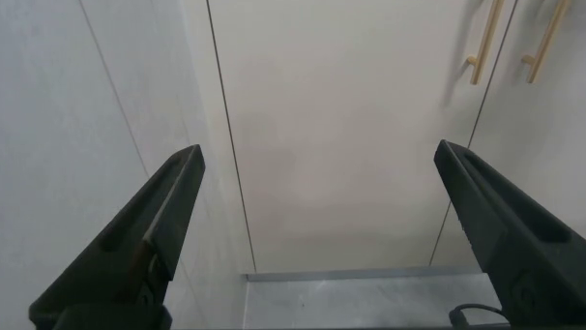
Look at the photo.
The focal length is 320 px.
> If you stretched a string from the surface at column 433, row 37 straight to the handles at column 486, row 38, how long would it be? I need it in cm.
7 cm
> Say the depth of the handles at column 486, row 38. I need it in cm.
43 cm
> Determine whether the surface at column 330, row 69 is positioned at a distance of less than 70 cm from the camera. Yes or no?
yes
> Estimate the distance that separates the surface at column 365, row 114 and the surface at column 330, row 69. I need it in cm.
10 cm
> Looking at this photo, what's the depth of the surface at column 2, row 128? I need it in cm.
18 cm
